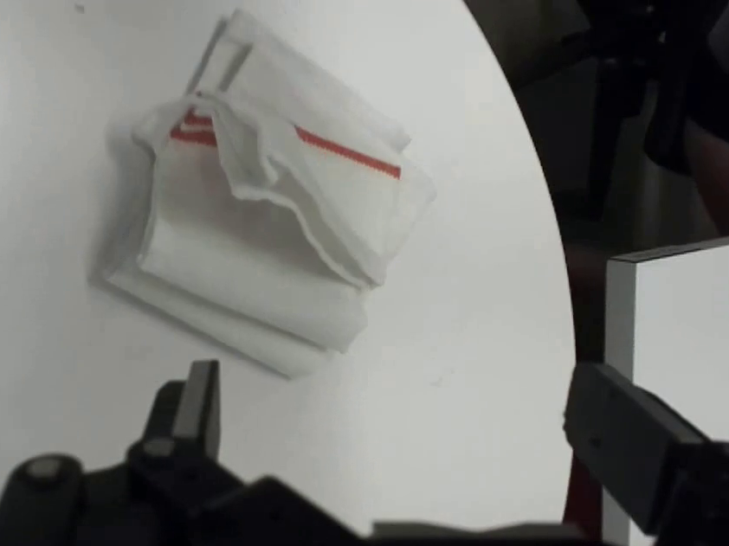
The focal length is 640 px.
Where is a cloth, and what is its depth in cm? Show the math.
Pixel: (253, 252)
Opposite edges: (186, 325), (323, 69)
Size in pixels = sqrt((323 - 186)^2 + (325 - 69)^2) = 290 px
Actual size: about 17.3 cm
Depth = focal length * actual size / size in pixels = 640 * 17.3 / 290 = 38.2 cm
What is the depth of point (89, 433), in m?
0.363
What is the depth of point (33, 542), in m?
0.090
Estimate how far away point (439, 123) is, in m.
0.418
